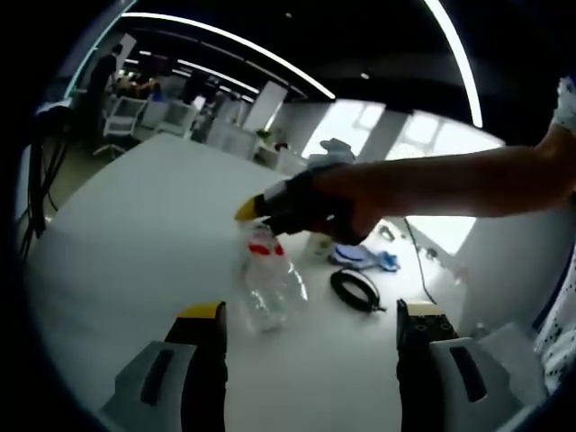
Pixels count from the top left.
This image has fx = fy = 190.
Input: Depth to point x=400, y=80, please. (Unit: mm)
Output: 2444 millimetres.
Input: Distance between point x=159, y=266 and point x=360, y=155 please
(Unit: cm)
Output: 359.3 centimetres.
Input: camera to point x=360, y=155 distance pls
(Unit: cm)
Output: 330.8 centimetres.
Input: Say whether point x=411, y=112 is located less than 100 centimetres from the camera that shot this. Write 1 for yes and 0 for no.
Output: 0
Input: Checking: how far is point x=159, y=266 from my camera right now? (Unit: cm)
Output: 16.6 centimetres.
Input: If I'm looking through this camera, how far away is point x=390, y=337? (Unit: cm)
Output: 25.5 centimetres.
